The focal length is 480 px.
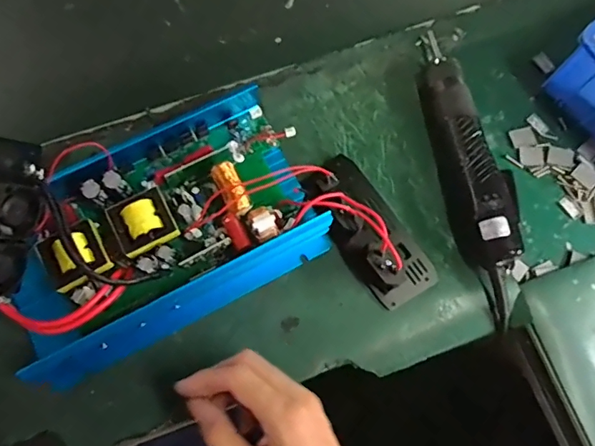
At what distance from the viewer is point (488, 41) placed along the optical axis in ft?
1.671

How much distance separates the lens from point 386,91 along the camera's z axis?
48.2 cm

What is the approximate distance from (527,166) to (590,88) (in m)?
0.085

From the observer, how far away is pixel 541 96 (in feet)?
1.616

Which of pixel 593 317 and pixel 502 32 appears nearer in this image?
pixel 593 317

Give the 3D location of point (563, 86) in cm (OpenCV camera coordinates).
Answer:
(25.2, -13.0, 46.8)

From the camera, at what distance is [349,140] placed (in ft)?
1.537

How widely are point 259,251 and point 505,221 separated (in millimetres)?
209

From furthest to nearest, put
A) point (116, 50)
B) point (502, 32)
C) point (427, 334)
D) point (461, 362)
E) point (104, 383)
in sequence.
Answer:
1. point (461, 362)
2. point (116, 50)
3. point (502, 32)
4. point (427, 334)
5. point (104, 383)

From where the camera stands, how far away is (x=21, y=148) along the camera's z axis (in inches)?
13.63

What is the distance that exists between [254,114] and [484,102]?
0.231 m

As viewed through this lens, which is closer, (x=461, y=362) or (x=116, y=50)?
(x=116, y=50)

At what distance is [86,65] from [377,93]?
618mm

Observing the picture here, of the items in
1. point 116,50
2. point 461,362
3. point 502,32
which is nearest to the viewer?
point 502,32

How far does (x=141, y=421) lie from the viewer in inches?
15.34

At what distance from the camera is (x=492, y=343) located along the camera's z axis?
3.473ft

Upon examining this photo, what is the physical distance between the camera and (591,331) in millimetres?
426

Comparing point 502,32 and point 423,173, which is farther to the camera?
point 502,32

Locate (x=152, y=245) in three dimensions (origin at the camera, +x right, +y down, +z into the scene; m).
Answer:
(-0.117, 0.018, 0.381)

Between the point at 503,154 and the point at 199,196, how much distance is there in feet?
0.961

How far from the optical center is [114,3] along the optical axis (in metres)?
0.787

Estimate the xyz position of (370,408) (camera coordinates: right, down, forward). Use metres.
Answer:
(0.161, 0.416, 1.080)

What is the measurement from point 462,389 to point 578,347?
2.294 feet
